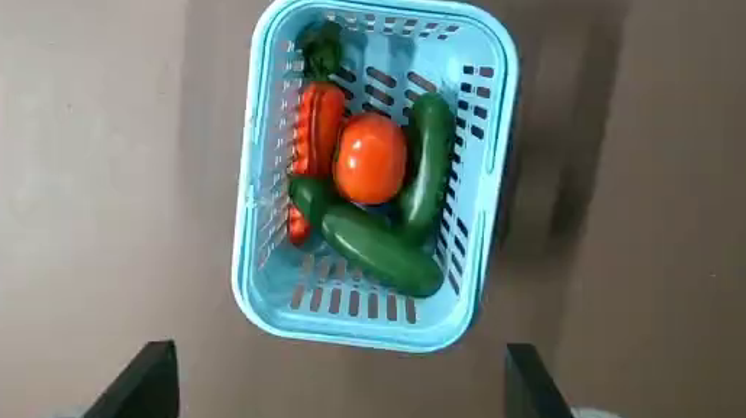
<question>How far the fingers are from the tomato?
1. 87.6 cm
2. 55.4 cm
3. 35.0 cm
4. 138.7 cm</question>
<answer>3. 35.0 cm</answer>
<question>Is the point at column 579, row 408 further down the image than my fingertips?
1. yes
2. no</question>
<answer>1. yes</answer>
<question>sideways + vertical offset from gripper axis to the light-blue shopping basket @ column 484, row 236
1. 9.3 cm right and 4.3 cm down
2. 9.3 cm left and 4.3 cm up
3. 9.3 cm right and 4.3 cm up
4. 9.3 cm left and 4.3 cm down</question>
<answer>1. 9.3 cm right and 4.3 cm down</answer>
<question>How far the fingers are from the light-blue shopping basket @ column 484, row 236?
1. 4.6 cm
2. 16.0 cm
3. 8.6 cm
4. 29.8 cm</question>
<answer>4. 29.8 cm</answer>
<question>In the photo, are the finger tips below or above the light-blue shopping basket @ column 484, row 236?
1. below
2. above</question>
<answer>1. below</answer>
